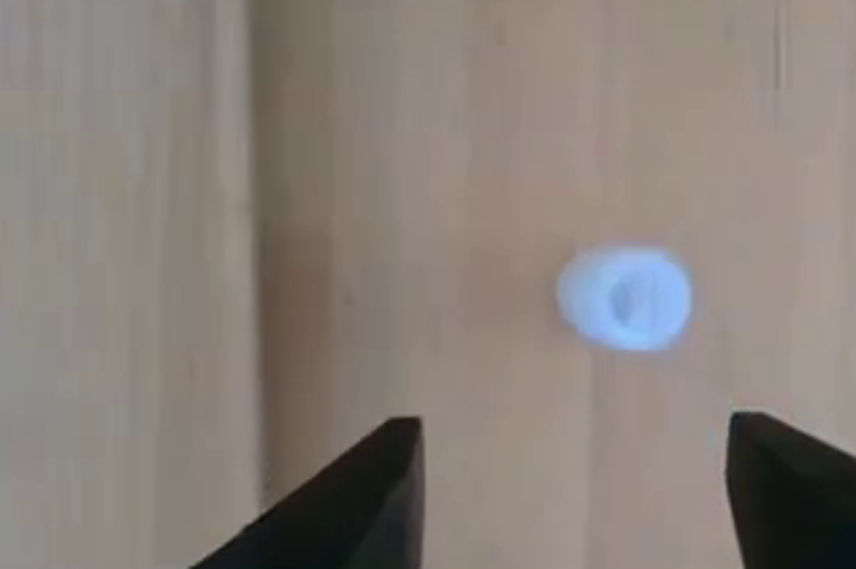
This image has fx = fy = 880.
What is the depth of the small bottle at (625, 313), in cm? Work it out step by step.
True size ≈ 3.1 cm
Opposite edges: (625, 247), (625, 350)
Size in the image = 350 − 247 = 103 px
Depth = focal length × true size / size in the image = 880 × 3.1 / 103 = 26.5 cm
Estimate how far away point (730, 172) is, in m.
0.32
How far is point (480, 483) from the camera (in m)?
0.32
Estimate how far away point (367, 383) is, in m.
0.32
